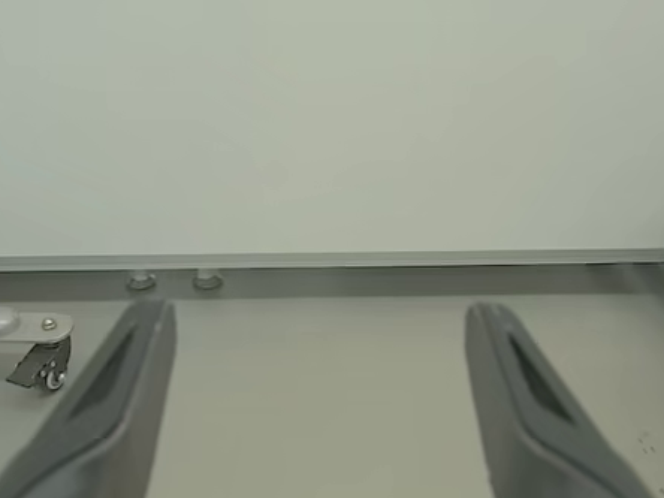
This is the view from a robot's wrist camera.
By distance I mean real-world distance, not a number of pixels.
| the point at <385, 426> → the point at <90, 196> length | 41.0 cm |
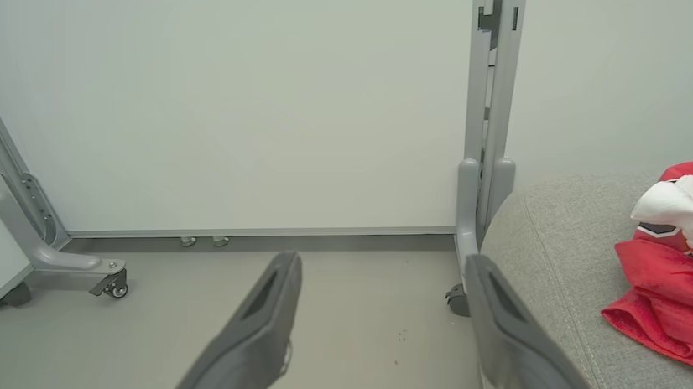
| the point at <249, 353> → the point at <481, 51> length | 73.1 cm |
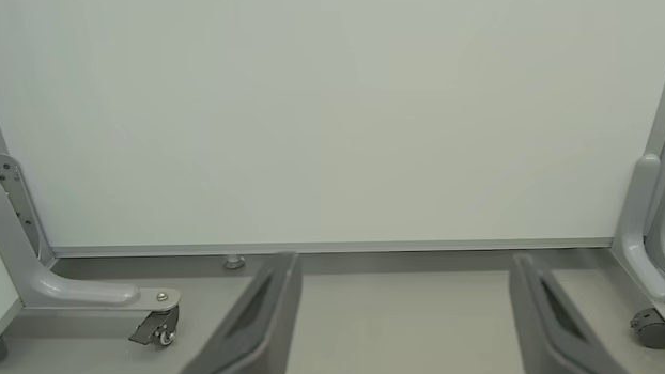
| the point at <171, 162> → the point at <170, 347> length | 27.0 cm |
